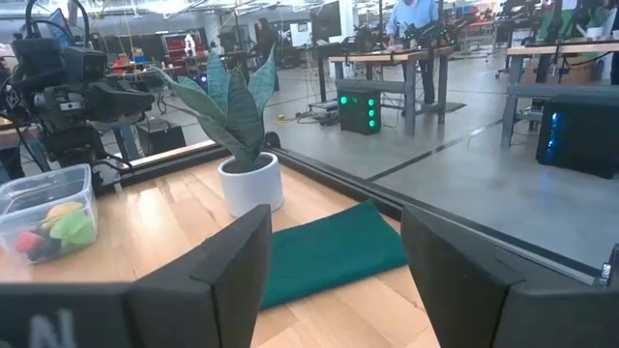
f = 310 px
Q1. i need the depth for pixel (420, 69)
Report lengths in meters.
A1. 3.185m.

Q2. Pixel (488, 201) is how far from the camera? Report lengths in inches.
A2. 77.8in.

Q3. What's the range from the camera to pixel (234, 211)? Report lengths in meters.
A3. 0.486m.

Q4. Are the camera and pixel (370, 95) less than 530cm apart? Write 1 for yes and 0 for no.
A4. 1

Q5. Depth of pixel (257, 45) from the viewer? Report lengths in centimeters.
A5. 395.6cm.

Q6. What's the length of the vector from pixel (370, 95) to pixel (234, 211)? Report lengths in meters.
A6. 2.959m.

